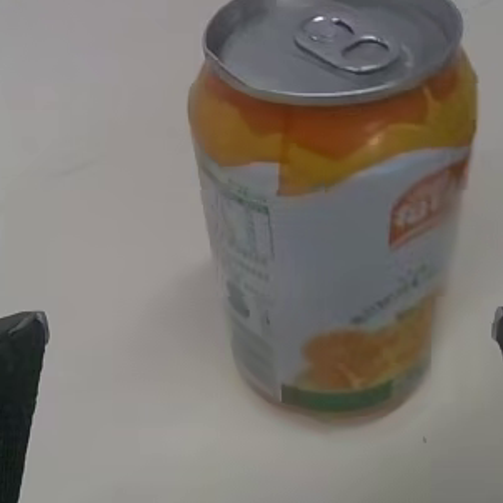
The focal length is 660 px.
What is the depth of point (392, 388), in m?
0.180
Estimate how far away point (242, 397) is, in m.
0.207
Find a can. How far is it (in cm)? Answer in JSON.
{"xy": [335, 195], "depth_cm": 12.8}
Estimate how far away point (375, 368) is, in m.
0.170
